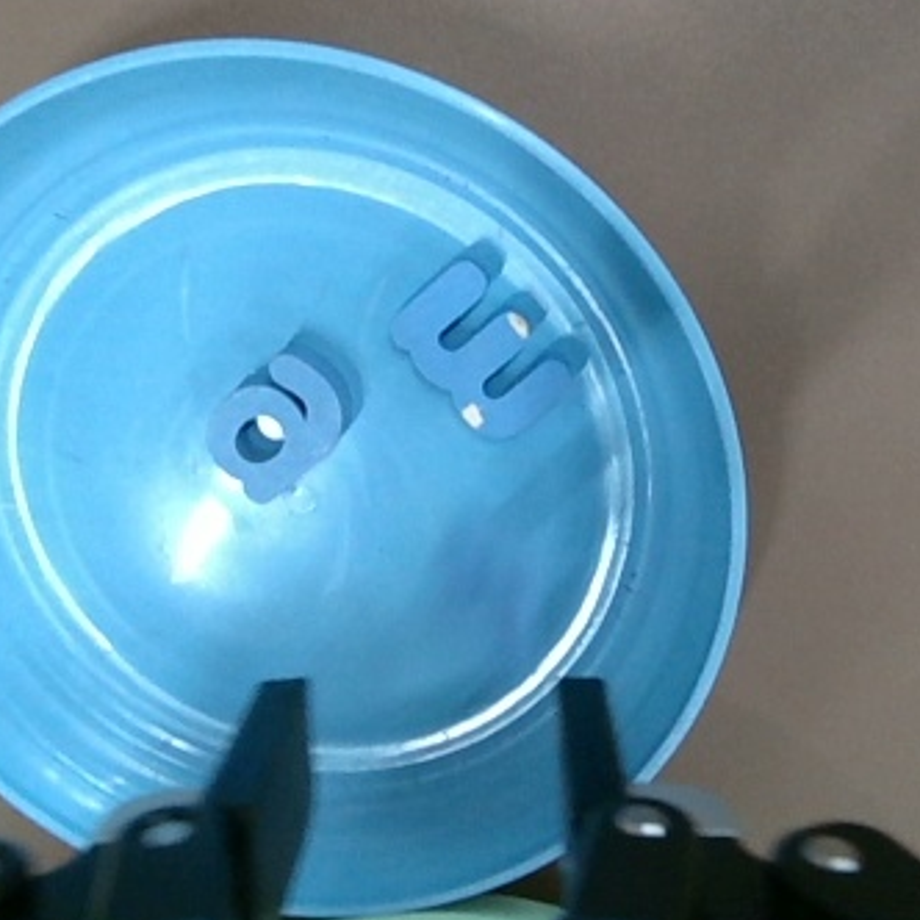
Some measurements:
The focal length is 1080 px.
**how far forward must the claw go to be level with the blue plate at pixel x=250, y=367
A) 15.6 cm
B) 8.4 cm
C) 28.9 cm**
B

**Is the robot's tool lined up with the blue plate, allowing 2.7 cm of error?
A) Yes
B) No**
B

